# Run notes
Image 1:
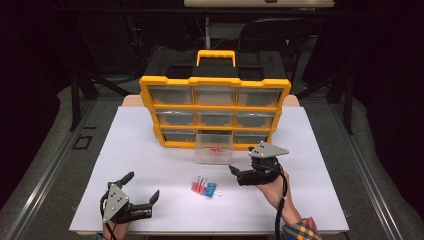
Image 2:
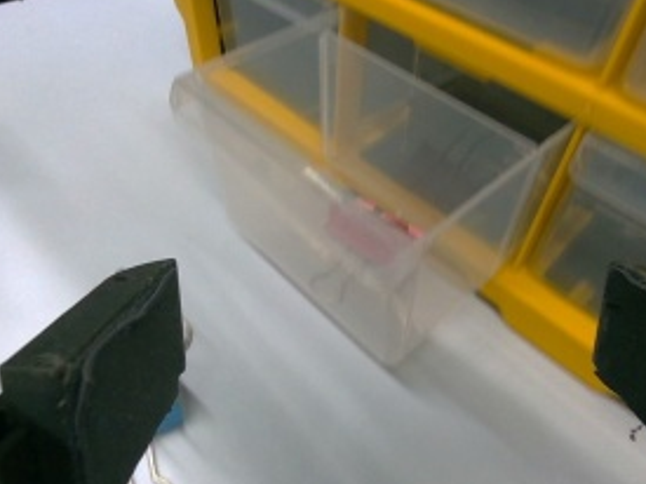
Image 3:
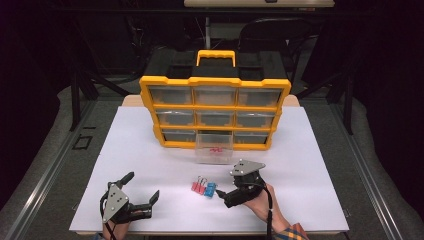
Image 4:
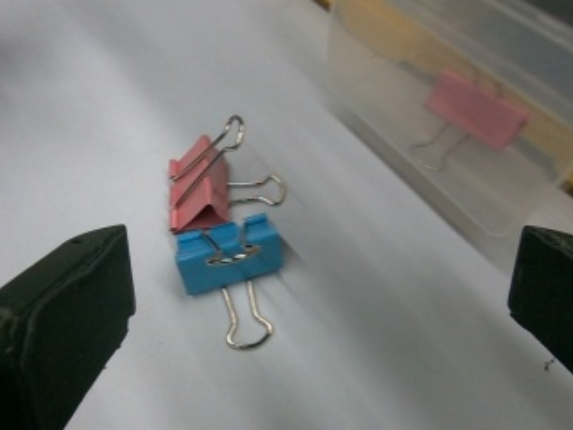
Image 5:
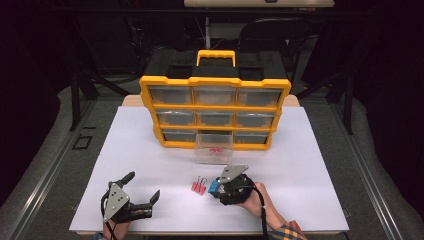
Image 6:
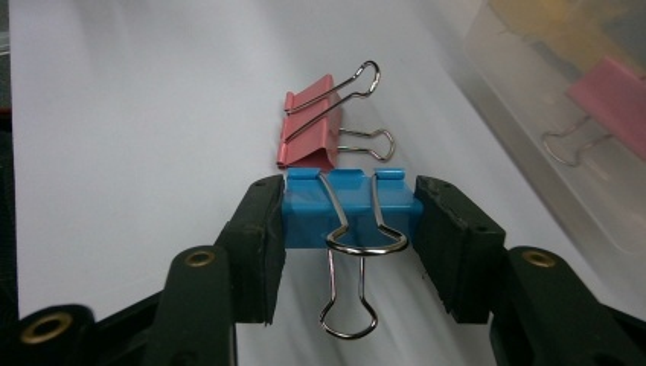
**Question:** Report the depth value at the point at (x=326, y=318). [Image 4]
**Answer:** 0.159 m

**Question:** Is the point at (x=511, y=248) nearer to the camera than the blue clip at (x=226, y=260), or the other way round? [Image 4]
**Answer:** the blue clip at (x=226, y=260)

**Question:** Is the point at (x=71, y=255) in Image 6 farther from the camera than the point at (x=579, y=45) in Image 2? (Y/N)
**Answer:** N

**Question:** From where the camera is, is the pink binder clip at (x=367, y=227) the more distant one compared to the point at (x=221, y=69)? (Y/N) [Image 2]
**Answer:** N

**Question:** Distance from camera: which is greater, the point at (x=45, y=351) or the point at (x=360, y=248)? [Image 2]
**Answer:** the point at (x=360, y=248)

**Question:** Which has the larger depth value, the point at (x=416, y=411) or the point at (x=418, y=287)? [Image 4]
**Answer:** the point at (x=418, y=287)

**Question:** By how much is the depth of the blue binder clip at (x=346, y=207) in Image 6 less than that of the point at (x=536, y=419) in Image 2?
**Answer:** 0.121 m

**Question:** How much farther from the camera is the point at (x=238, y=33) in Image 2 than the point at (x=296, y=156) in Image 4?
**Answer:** 0.112 m

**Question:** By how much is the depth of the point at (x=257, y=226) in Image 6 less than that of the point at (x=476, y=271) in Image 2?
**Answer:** 0.132 m

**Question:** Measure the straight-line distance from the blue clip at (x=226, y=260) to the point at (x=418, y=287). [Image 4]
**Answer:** 0.082 m

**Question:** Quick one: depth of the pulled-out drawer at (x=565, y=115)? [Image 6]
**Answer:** 0.123 m

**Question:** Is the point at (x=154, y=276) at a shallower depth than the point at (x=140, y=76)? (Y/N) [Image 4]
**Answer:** Y

